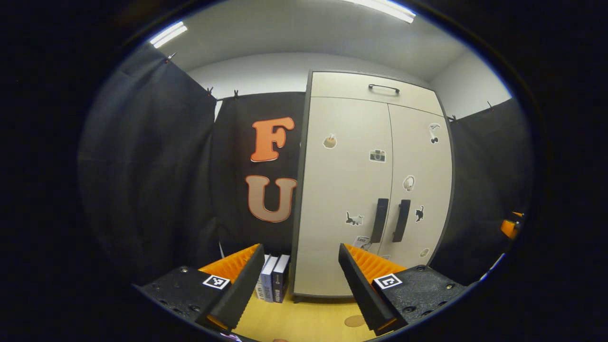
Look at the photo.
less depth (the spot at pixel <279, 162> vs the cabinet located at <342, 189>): the cabinet located at <342, 189>
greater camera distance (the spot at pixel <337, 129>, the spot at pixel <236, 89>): the spot at pixel <236, 89>
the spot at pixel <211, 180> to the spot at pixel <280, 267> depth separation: 37 centimetres
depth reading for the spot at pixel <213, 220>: 80 centimetres
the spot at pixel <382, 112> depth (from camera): 44 centimetres
